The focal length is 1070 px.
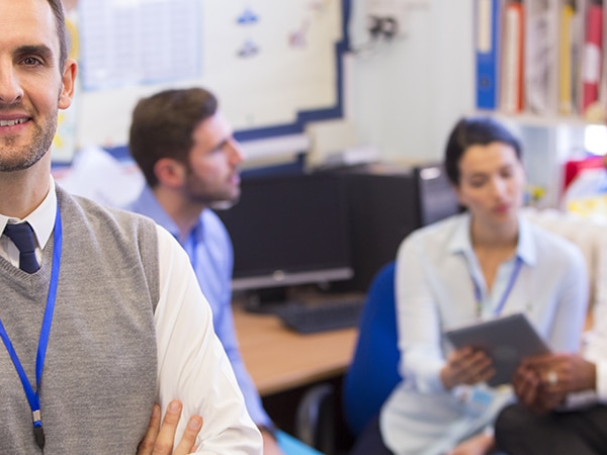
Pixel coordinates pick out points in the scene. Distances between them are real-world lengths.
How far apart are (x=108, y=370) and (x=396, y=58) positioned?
9.79 feet

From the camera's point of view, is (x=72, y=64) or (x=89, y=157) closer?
(x=72, y=64)

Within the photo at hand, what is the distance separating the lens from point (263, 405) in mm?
3656

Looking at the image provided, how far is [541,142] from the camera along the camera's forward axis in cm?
386

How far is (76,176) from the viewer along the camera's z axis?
3298mm

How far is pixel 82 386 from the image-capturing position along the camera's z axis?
135cm

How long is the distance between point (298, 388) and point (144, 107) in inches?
56.9

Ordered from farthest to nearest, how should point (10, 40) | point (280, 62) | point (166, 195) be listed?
point (280, 62) > point (166, 195) > point (10, 40)

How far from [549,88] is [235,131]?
1108 mm

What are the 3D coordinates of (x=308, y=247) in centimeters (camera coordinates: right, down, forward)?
(2, 7, 374)

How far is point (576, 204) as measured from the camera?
3.51m

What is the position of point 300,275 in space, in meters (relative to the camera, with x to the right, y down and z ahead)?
(-0.01, 0.17, 3.72)

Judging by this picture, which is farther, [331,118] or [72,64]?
[331,118]

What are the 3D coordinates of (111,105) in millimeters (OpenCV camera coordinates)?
(-630, -401, 3490)

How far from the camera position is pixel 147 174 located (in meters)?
2.69

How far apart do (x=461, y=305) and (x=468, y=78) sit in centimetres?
135

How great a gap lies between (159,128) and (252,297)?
1211mm

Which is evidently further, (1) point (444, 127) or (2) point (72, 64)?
(1) point (444, 127)

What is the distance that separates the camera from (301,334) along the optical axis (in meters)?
3.40

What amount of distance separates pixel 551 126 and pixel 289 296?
3.66ft

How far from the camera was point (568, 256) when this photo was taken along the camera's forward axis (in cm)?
282

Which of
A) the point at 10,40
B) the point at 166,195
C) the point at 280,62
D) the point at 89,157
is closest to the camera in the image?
the point at 10,40

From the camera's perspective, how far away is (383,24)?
408 centimetres
